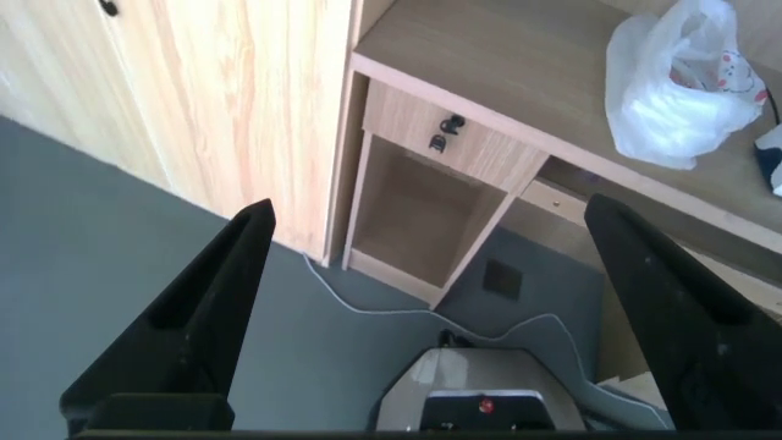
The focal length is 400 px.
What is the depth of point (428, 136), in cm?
59.8
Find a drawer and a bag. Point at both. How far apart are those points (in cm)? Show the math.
Drawer: pixel (484, 154), depth: about 59.2 cm
Bag: pixel (686, 89), depth: about 43.9 cm
Offset across the image: about 19.3 cm
Depth offset = 59.2 - 43.9 = 15.3 cm
Total distance = sqrt(offset across the image^2 + depth offset^2) = sqrt(19.3^2 + 15.3^2) = 24.6 cm
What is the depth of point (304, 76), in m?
0.587
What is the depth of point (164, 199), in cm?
104.6
